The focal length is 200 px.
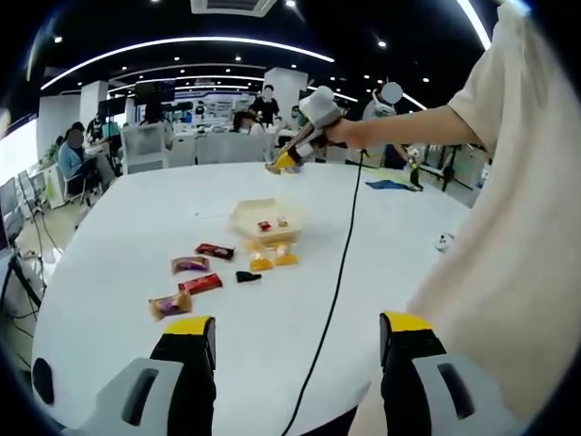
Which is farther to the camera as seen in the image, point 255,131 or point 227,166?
point 255,131

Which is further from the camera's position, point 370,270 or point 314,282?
point 370,270

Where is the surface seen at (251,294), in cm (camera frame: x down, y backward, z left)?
(14.2, -35.0, 7.3)

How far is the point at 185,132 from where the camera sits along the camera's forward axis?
246.0 cm

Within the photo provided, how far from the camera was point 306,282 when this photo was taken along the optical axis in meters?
0.393

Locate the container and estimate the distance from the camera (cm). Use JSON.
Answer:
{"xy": [266, 220], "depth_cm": 57.7}

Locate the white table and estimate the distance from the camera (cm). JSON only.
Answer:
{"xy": [128, 228], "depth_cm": 45.3}

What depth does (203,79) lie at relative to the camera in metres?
4.669

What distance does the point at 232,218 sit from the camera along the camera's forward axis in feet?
1.734

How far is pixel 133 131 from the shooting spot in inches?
48.63

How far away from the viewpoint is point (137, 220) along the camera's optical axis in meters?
0.495

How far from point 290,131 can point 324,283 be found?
3384 millimetres

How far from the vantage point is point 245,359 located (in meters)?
0.236

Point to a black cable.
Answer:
(340, 273)

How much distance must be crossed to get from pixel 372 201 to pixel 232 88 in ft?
20.269

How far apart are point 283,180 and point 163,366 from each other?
91.4 cm

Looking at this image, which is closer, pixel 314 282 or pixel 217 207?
pixel 314 282

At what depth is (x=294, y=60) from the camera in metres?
4.027

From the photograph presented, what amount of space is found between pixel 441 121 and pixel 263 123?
2.597 metres

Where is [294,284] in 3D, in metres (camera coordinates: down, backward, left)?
(0.134, -0.385, -0.007)
